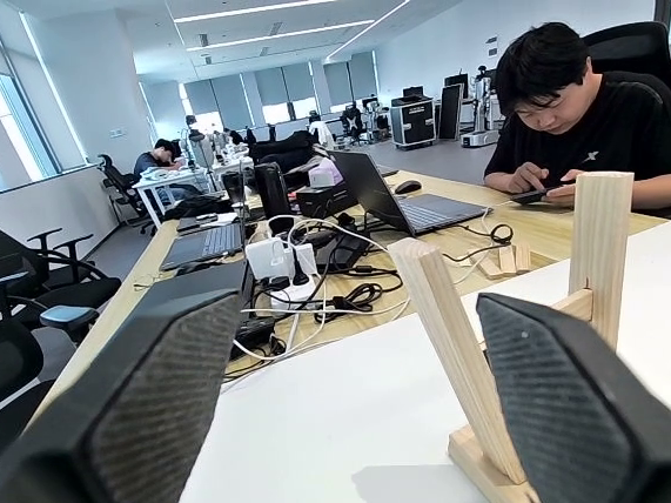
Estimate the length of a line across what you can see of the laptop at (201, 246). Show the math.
True size ≈ 23.0 cm
Edges: (167, 255), (241, 236)
Apparent size = √((241 − 167)² + (255 − 236)²) = 76 px
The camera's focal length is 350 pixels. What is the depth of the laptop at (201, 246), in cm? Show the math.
Distance from the camera = focal length × true size / apparent size = 350 × 23.0 / 76 = 105.9 cm
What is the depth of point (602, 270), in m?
0.282
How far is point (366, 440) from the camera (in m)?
0.374
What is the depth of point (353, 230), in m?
0.938
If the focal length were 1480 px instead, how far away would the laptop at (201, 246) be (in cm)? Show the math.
Distance from the camera = focal length × true size / apparent size = 1480 × 23.0 / 76 = 447.9 cm
